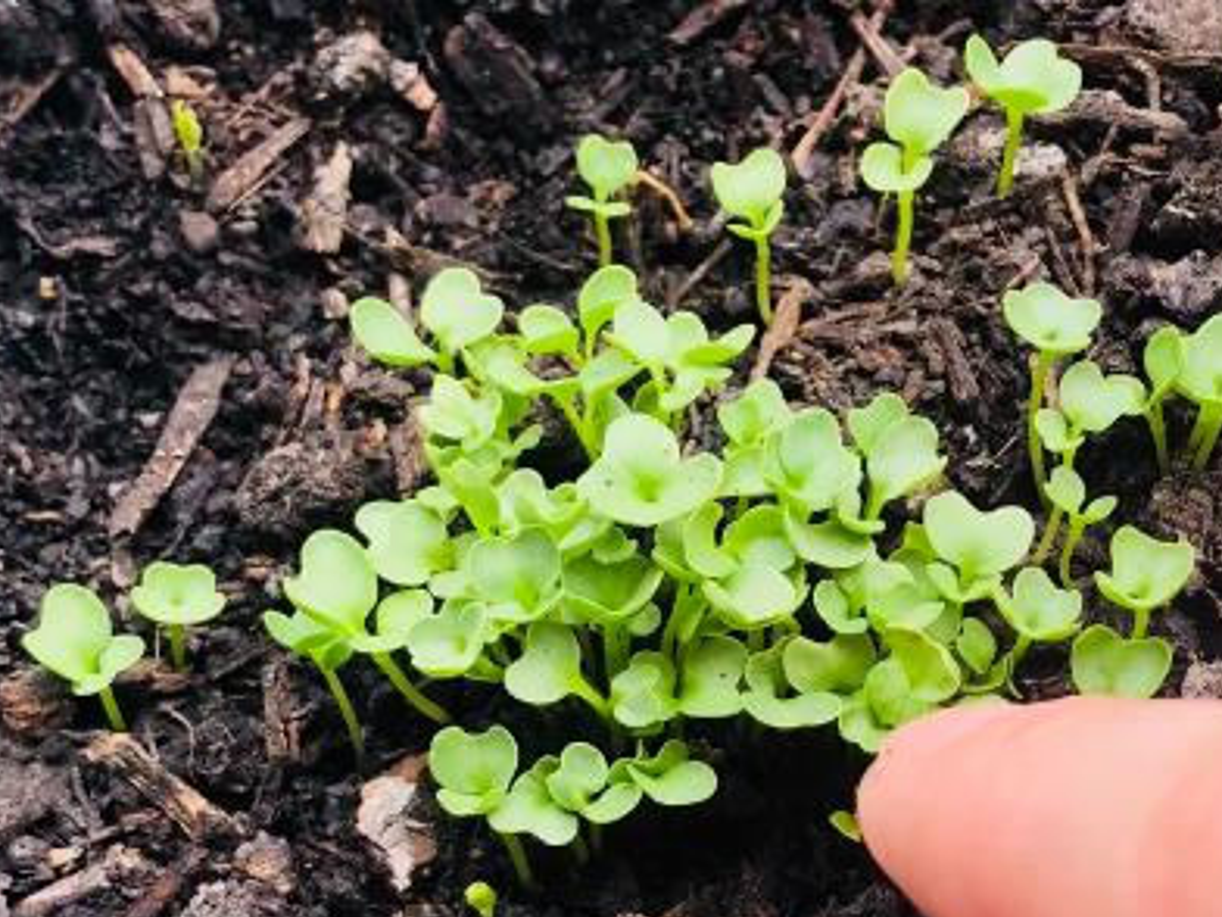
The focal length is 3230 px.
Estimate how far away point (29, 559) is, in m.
0.282
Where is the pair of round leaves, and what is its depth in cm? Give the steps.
Location: (437, 319)
Edge pixels: (356, 341), (503, 304)
Size in pixels = sqrt((503 - 356)^2 + (341 - 304)^2) = 152 px
True size ≈ 1.3 cm
Depth = focal length * true size / size in pixels = 3230 * 1.3 / 152 = 27.6 cm
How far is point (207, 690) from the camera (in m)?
0.273
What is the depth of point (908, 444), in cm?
26.1
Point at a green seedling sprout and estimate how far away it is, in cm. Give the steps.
Location: (911, 148)
Edge pixels: (896, 285), (924, 76)
Size in pixels = sqrt((924 - 896)^2 + (285 - 76)^2) = 211 px
True size ≈ 1.8 cm
Depth = focal length * true size / size in pixels = 3230 * 1.8 / 211 = 27.6 cm
